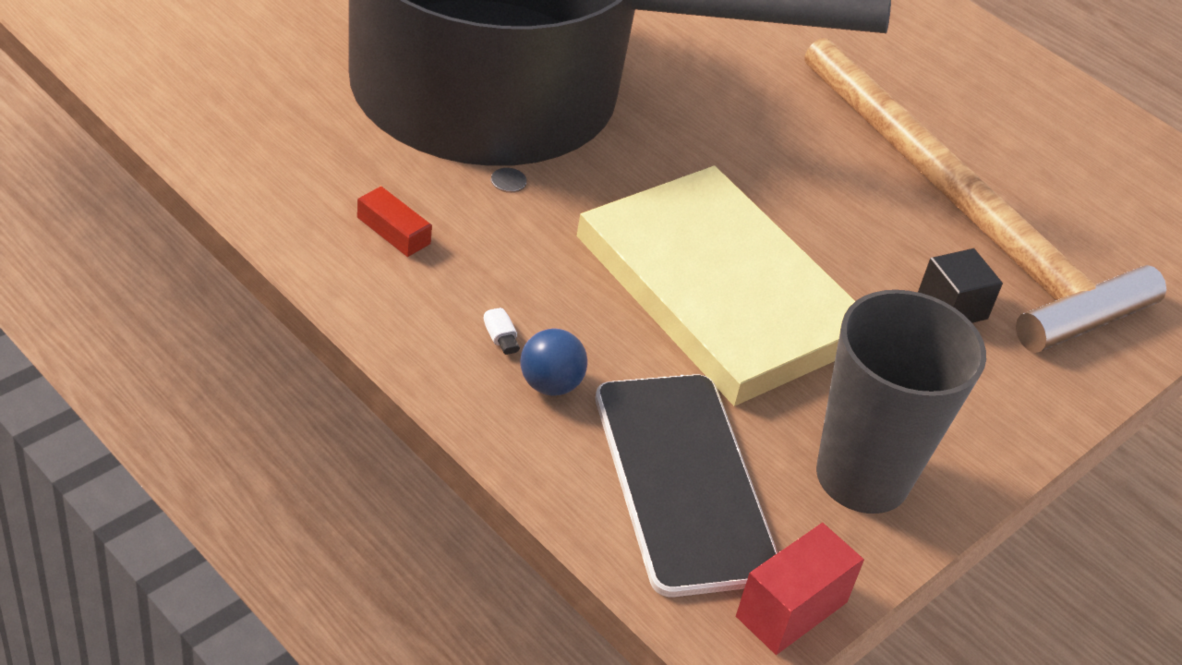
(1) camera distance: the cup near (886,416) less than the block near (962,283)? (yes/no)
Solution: yes
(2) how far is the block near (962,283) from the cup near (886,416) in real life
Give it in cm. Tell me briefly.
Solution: ~20.2 cm
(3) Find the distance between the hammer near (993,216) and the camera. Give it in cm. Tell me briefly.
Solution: Somewhere near 112.9 cm.
